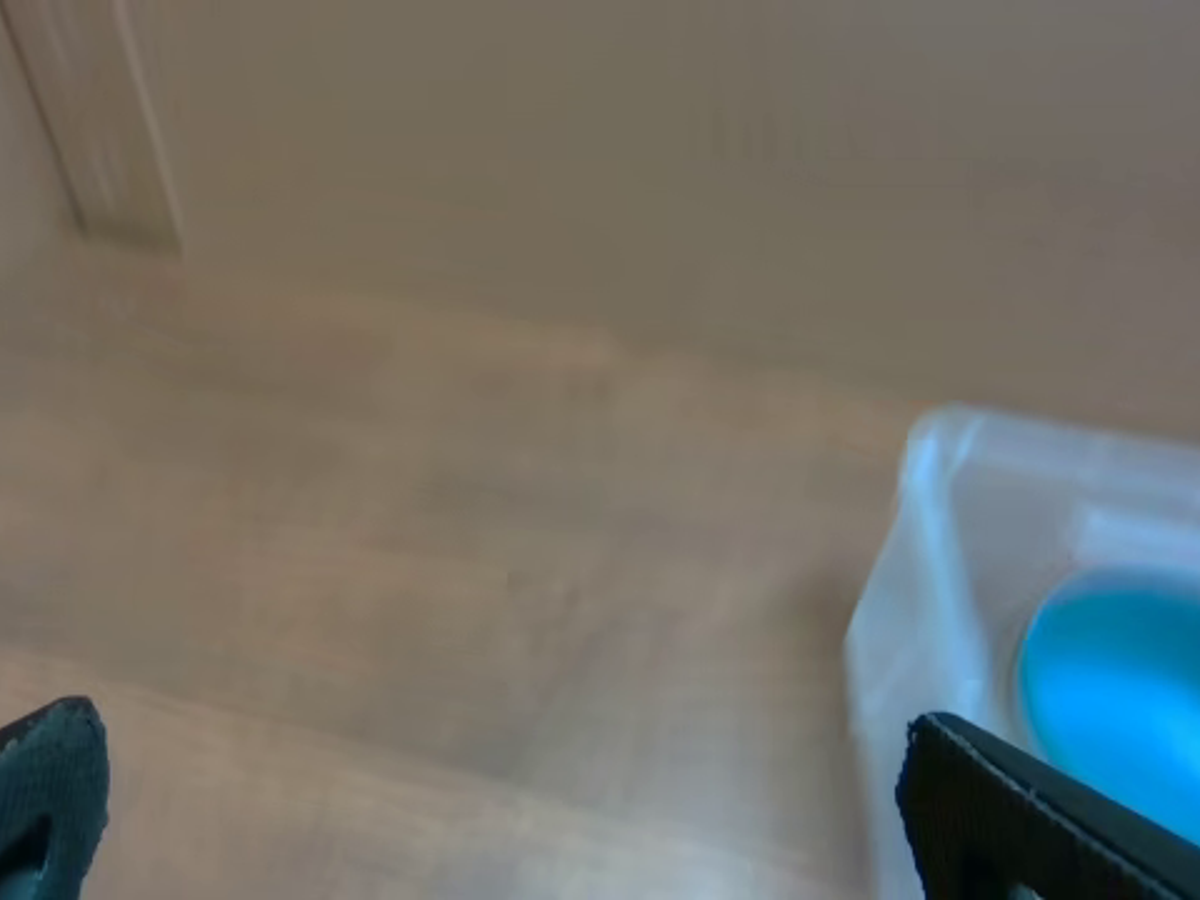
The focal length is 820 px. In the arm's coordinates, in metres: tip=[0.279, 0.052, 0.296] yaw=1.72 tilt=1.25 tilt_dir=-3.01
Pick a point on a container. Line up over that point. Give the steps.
Container: at (1038, 501)
Spot straight below the gripper: below the picture
Gap right in the picture ≈ 0.273 m
Gap up in the picture ≈ 0.223 m
Picture right, in the arm's axes = (cos(yaw), sin(yaw)) = (cos(1.72), sin(1.72)) = (-0.149, 0.989)
Picture up, in the arm's axes = (-sin(yaw), cos(yaw)) = (-0.989, -0.149)
Move = gap right × picture right + gap up × picture up = 0.273 × (-0.149, 0.989) + 0.223 × (-0.989, -0.149) = (-0.261, 0.237) m
Target = tip + move = (0.279, 0.052) + (-0.261, 0.237) = (0.018, 0.289) m
Length of the move = √((-0.261)² + 0.237²) = 0.353 m
Lined up before moving (within 0.02 m)? 0.353 ≥ 0.02, so no
